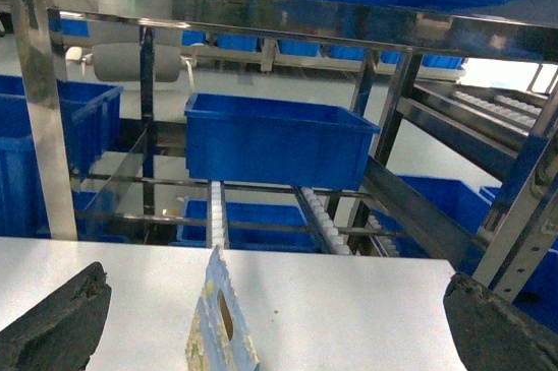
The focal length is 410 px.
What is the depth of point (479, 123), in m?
0.875
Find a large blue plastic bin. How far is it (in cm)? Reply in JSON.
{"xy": [304, 150], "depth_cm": 98.8}
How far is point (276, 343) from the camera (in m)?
0.468
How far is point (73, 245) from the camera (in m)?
0.567
